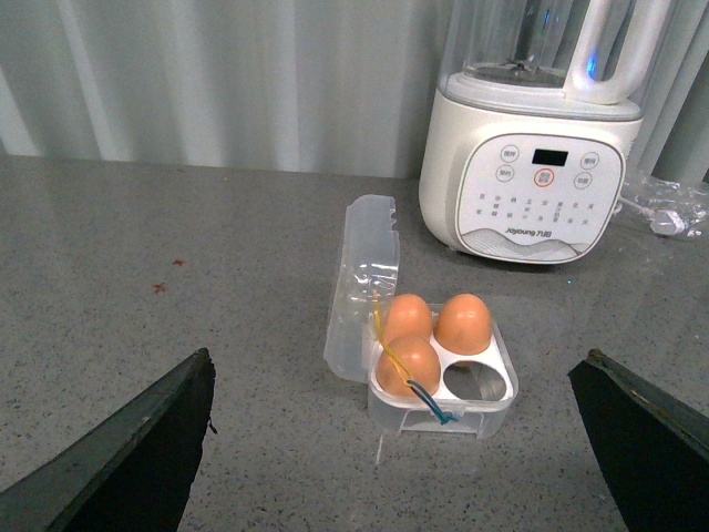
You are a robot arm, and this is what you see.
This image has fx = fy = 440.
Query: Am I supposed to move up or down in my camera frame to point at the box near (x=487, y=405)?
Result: down
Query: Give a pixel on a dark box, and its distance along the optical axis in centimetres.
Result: not visible
